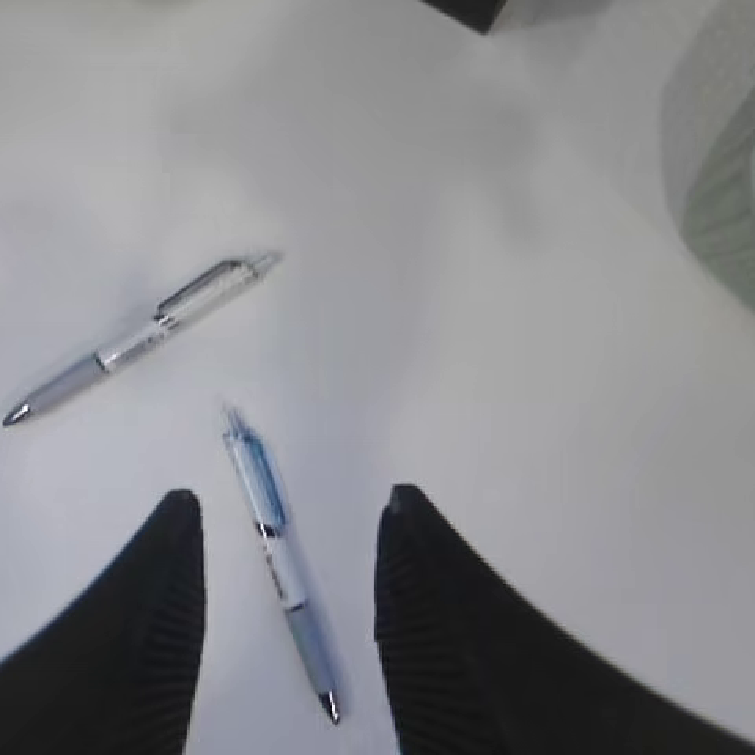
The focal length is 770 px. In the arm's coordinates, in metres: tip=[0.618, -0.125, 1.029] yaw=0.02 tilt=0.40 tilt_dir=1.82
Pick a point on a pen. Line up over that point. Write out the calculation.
Pen: pixel (249, 456)
Where the gripper would land: (323, 383)
Error right in the image ≈ -0.034 m
Error up in the image ≈ -0.032 m
Image right, in the arm's axes = (cos(yaw), sin(yaw)) = (cos(0.02), sin(0.02)) = (1.000, 0.020)
Image up, in the arm's axes = (-sin(yaw), cos(yaw)) = (-0.020, 1.000)
Move = error right * image right + error up * image up = -0.034 * (1.000, 0.020) + (-0.032) * (-0.020, 1.000) = (-0.033, -0.033) m
New position = tip + move = (0.618, -0.125) + (-0.033, -0.033) = (0.585, -0.158) m
Distance to move = sqrt((-0.033)^2 + (-0.033)^2) = 0.047 m
Already lined up (within 0.02 m)? 0.047 >= 0.02, so no
